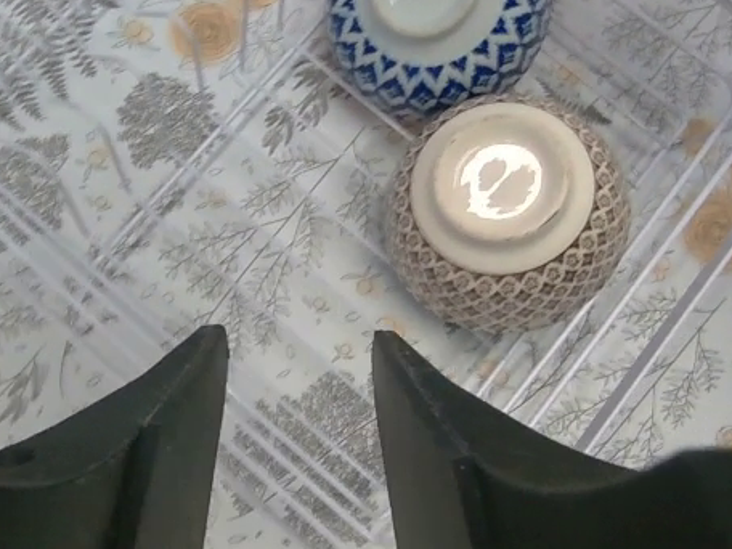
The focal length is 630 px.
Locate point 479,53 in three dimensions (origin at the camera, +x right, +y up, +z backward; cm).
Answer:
(5.2, 10.2, -29.5)

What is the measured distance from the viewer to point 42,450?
2.88 inches

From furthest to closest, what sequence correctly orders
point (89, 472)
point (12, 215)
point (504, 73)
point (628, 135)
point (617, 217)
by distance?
point (628, 135) > point (12, 215) > point (504, 73) > point (617, 217) > point (89, 472)

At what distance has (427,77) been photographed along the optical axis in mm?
301

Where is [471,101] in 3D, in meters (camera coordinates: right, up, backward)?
(0.046, 0.077, -0.286)

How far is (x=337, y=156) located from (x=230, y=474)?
7.19 inches

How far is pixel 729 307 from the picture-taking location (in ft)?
1.196

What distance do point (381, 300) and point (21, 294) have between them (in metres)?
0.197

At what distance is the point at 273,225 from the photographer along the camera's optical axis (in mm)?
347

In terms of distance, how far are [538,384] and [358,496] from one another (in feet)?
0.370

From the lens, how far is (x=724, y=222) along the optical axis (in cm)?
37.2

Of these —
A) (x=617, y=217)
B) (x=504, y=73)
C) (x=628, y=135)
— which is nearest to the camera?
(x=617, y=217)

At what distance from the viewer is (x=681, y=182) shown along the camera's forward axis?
373 mm

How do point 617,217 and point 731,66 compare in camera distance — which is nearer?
point 617,217

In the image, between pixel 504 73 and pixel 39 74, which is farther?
pixel 39 74

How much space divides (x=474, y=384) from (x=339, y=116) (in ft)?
0.547

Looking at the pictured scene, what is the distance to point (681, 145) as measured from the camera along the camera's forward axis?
376 mm

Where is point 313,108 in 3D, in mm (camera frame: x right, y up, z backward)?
(-30, 95, -359)

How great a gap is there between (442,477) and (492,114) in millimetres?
213

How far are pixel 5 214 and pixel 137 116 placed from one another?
92 mm

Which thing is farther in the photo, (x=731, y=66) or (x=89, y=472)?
(x=731, y=66)

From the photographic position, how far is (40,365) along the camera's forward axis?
324 mm

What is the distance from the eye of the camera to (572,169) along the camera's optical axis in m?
0.263
